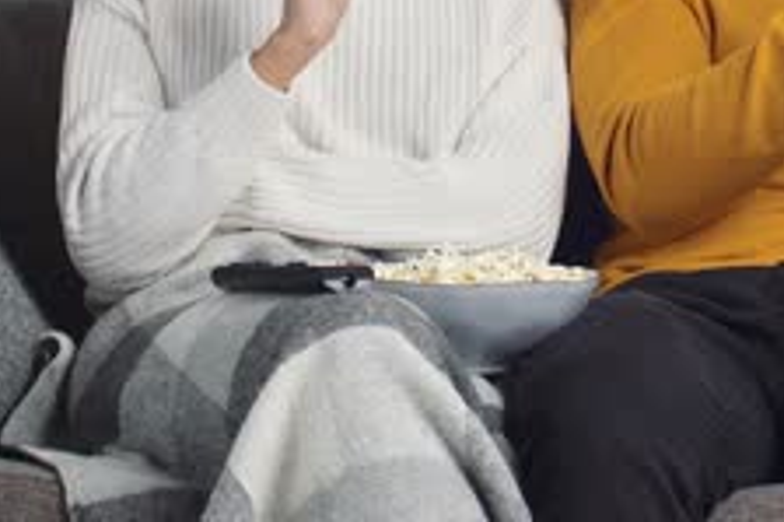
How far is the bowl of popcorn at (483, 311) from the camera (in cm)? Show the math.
Opposite edges: (372, 284), (596, 274)
Real span: about 16.0 cm
Span in the image = sqrt((596 - 372)^2 + (284 - 274)^2) = 224 px
Focal length: about 3230 px
Depth = focal length * real span / span in the image = 3230 * 16.0 / 224 = 230.7 cm
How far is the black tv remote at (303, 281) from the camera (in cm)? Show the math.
Opposite edges: (211, 278), (374, 278)
Real span: about 11.5 cm
Span in the image = 374 - 211 = 163 px
Depth = focal length * real span / span in the image = 3230 * 11.5 / 163 = 227.9 cm
